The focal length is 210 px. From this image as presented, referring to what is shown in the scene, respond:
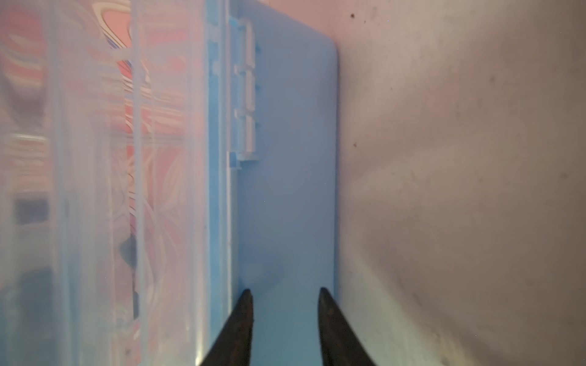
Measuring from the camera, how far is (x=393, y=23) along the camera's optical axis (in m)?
0.088

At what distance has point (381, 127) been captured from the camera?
0.096 meters

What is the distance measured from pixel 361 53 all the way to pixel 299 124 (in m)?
0.045

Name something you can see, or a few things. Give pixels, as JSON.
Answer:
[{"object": "blue wall", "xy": [285, 158]}]

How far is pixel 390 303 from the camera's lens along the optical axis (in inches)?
3.78

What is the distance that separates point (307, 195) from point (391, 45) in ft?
0.249

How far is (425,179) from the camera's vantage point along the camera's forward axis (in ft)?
0.264

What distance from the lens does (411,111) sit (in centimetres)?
8.4

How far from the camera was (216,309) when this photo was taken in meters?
0.096

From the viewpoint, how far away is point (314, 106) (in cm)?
11.2

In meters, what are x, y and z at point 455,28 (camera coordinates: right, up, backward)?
(0.059, 0.049, -0.069)

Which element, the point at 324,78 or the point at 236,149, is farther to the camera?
the point at 324,78

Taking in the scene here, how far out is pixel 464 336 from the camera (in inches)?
2.77

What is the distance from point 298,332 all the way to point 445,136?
111mm

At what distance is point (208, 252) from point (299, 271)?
0.049 meters

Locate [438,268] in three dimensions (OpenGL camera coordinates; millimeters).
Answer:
(60, -30, -77)

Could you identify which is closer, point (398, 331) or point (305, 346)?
point (398, 331)

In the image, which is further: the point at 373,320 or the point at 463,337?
the point at 373,320
